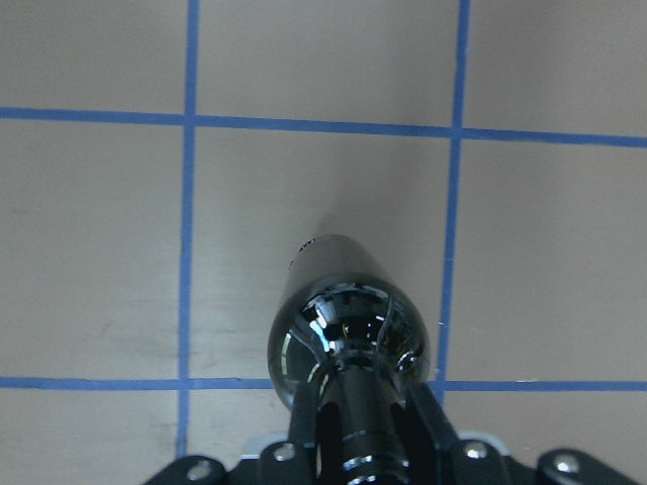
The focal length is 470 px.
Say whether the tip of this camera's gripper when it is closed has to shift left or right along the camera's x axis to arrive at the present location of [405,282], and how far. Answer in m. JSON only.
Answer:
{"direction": "right", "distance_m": 0.061}

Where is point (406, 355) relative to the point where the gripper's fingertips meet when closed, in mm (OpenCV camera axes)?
(20, -13, 29)

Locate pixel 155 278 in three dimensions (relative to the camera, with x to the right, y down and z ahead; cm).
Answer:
(-15.6, 3.3, 42.2)

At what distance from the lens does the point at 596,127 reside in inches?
17.32

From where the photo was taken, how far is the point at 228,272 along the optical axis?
426 millimetres

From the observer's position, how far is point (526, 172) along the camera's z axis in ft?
1.44

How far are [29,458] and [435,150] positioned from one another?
1.535ft

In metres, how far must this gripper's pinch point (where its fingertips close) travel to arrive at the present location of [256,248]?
0.28

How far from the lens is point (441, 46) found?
16.68 inches

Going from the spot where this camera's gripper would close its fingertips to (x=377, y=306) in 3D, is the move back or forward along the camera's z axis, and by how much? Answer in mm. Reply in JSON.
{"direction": "forward", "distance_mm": 34}

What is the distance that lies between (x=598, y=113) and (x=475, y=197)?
14.2 cm

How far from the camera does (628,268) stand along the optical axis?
45.3cm

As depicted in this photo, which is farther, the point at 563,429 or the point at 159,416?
the point at 563,429

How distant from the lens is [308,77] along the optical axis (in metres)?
0.42

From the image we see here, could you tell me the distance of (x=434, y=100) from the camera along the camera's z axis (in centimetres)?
42.7

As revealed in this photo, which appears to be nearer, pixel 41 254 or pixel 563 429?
pixel 41 254

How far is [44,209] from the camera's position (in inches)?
16.15

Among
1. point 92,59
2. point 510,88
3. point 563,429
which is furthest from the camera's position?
point 563,429

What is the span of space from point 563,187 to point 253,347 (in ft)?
1.08

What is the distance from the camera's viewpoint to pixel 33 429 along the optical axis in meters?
0.42

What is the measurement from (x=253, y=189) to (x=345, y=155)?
8.9 centimetres

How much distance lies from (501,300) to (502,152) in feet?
0.46

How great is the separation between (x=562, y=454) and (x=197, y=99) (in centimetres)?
39.0

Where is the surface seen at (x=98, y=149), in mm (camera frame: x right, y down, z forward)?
(-201, -81, 410)

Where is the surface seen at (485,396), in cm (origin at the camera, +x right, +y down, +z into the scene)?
(15.3, 15.0, 45.4)

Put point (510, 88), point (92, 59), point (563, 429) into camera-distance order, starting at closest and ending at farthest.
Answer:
point (92, 59), point (510, 88), point (563, 429)

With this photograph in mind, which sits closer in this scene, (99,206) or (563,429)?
(99,206)
